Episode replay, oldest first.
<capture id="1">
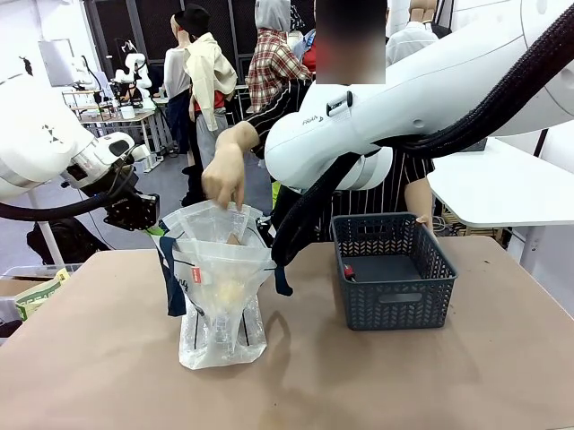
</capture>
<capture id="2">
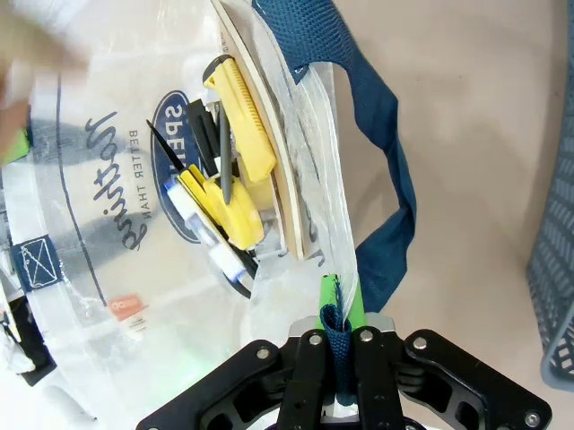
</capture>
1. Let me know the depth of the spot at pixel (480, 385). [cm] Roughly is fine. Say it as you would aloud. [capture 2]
seven centimetres
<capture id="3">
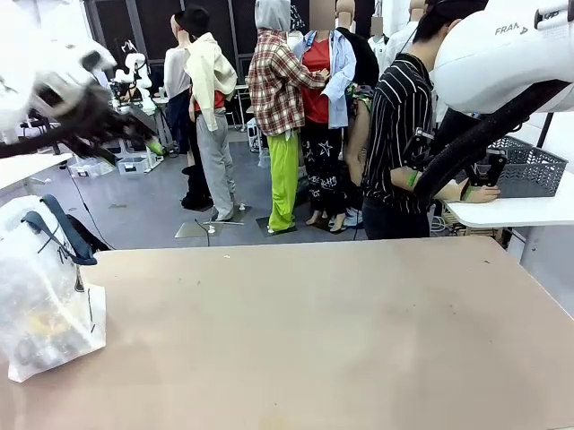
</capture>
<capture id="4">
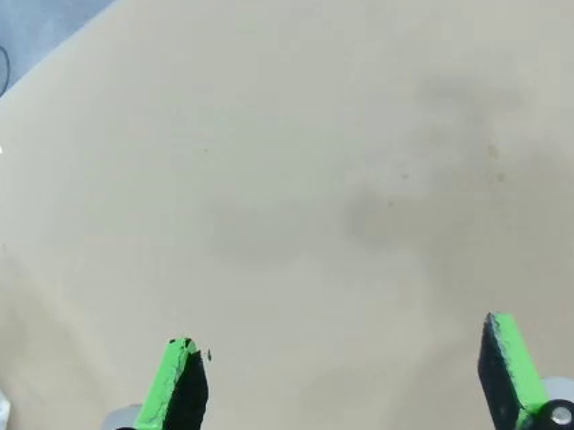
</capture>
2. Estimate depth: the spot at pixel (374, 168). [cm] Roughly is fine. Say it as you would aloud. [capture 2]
twenty-nine centimetres
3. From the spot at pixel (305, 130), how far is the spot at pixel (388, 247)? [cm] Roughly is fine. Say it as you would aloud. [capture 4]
thirteen centimetres
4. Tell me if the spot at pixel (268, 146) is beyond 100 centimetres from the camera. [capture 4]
nope
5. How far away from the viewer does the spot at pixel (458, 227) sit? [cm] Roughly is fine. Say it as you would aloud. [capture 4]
forty-one centimetres
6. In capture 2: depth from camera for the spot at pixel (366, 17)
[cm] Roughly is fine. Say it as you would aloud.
twenty-six centimetres
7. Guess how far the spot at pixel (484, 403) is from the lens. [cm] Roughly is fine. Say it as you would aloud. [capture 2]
seven centimetres
